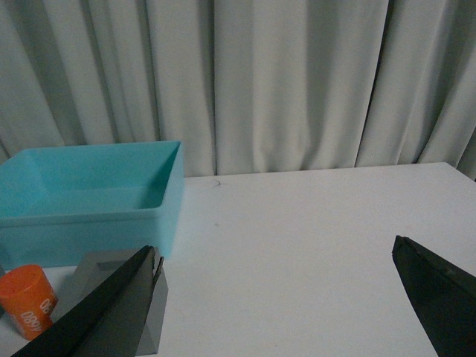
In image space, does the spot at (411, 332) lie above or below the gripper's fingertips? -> below
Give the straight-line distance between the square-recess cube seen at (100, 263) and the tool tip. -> approx. 0.311 m
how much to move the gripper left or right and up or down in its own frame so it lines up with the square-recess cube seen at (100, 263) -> 0.172 m to the left; 0.189 m down
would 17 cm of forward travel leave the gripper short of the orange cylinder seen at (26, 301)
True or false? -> false
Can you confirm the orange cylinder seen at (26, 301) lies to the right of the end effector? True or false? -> false
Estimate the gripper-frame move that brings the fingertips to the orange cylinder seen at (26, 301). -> 0.240 m to the left; 0.204 m down; 0.135 m forward
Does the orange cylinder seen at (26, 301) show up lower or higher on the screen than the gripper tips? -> lower
